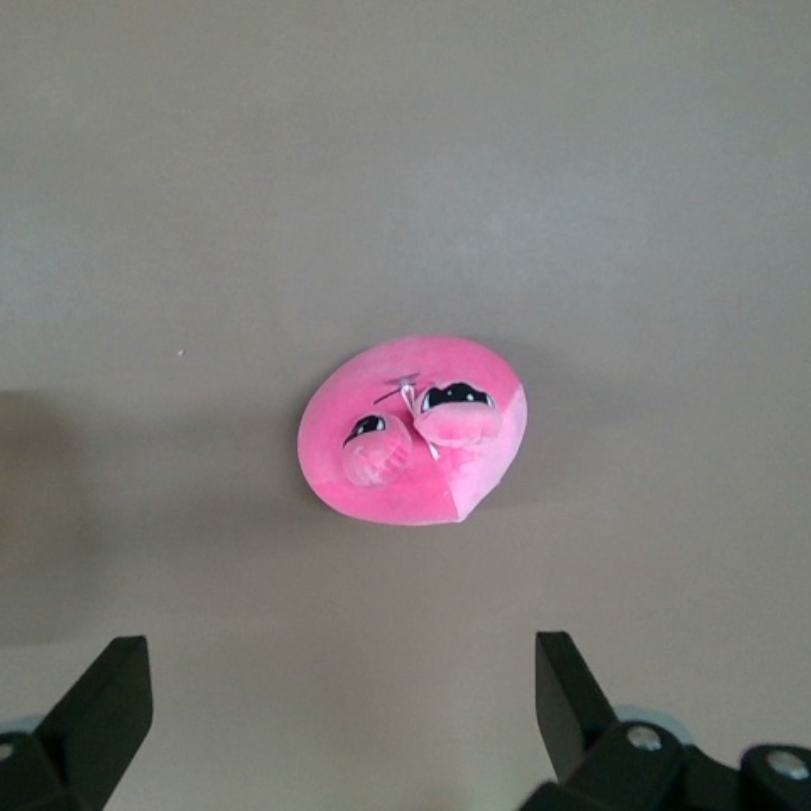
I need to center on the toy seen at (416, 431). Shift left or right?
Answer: right
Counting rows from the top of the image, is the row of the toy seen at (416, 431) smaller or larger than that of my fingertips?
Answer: smaller
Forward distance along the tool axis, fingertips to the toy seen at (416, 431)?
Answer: 28.6 centimeters
